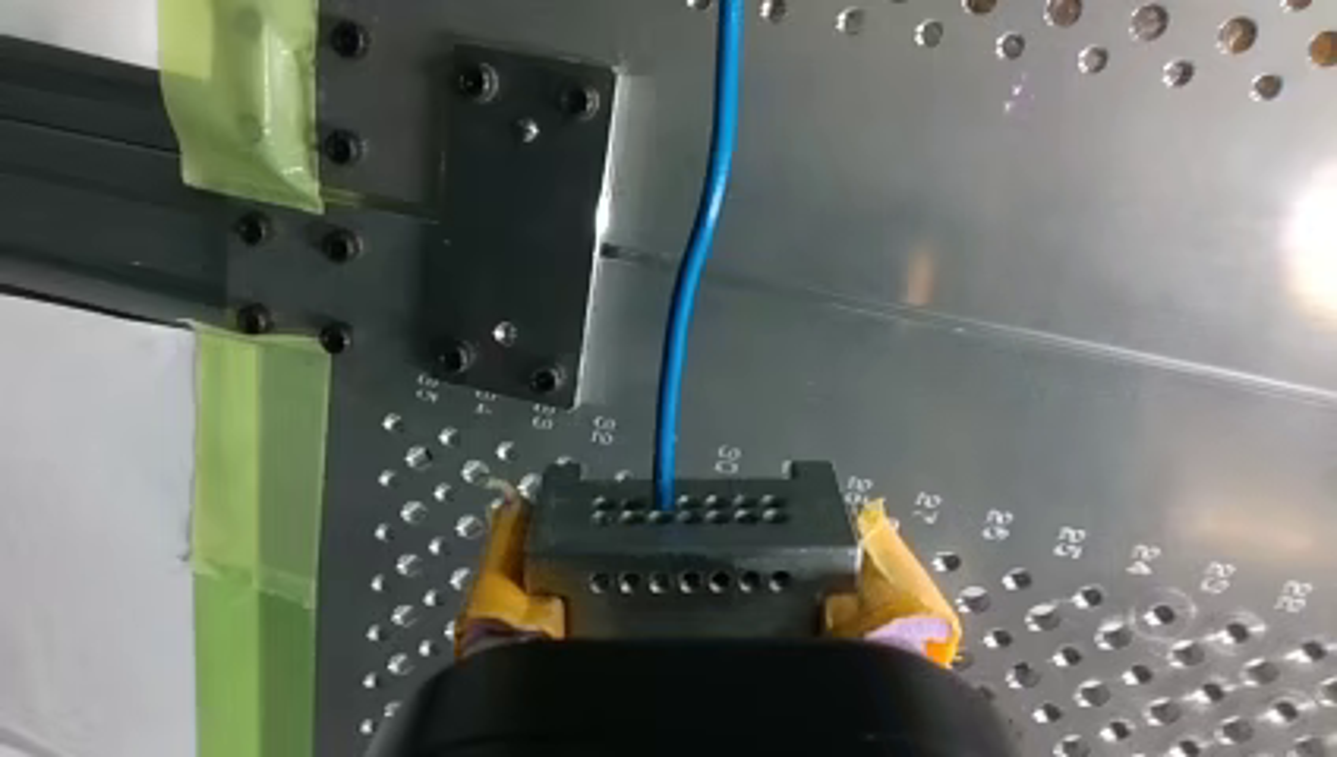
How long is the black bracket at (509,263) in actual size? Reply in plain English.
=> It measures roughly 3.8 inches.
